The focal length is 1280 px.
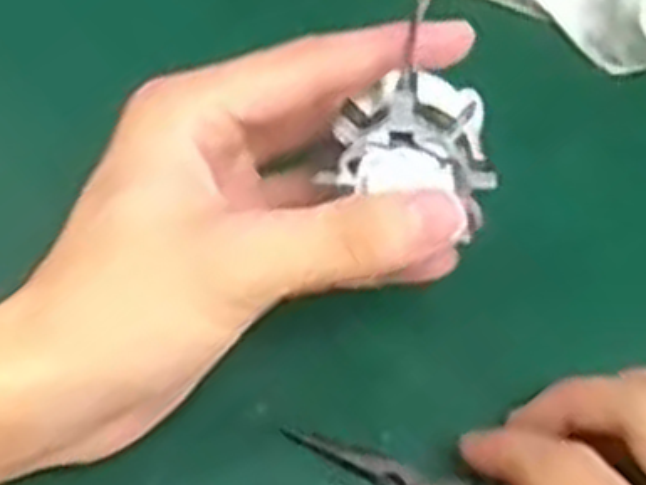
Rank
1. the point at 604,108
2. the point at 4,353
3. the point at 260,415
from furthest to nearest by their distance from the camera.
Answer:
the point at 604,108 → the point at 260,415 → the point at 4,353

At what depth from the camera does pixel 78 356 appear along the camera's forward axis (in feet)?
1.00

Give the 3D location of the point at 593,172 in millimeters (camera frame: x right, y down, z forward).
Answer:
(83, -22, 399)

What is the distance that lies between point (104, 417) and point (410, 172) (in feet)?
0.33

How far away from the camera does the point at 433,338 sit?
0.38 m

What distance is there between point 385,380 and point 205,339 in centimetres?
8.2

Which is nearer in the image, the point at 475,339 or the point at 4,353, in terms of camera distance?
the point at 4,353

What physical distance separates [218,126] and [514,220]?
4.04 inches

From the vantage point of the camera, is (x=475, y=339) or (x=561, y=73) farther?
(x=561, y=73)

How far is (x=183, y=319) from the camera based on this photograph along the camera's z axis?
30.4 centimetres

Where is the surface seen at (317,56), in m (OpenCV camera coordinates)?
(-0.001, -0.048, 0.331)

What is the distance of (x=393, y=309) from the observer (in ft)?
1.24

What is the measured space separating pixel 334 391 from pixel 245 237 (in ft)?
0.27

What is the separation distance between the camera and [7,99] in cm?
58.8

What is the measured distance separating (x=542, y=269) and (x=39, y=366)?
0.507ft

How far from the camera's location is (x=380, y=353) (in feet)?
1.23

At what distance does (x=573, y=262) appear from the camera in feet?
1.26

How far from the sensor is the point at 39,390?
308mm

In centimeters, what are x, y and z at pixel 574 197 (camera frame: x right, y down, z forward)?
(7.7, -1.4, 39.3)

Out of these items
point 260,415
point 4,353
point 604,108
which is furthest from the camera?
point 604,108

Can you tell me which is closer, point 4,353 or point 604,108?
point 4,353

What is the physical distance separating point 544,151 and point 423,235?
0.10m

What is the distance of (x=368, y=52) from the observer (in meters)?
0.33
